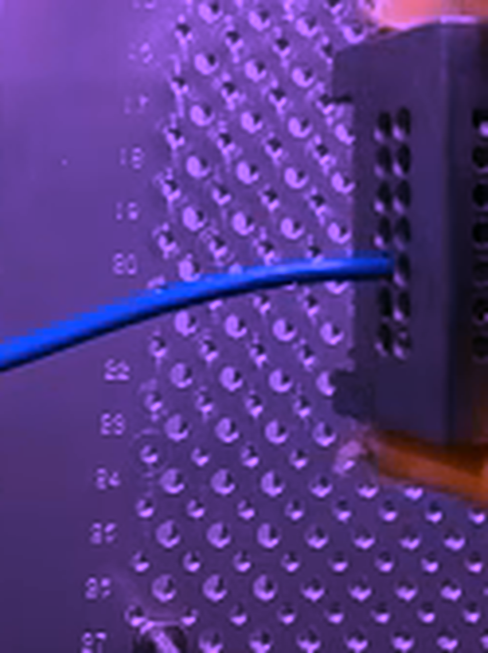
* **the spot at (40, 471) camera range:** 17.1 inches
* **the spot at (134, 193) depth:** 17.3 inches
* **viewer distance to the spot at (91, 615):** 17.4 inches
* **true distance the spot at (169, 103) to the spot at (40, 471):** 5.7 inches
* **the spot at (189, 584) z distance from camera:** 17.8 inches
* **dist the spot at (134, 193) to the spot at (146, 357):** 2.4 inches
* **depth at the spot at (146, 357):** 17.5 inches
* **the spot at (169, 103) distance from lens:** 17.4 inches
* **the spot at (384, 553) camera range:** 18.9 inches
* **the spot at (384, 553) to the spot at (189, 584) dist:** 3.2 inches
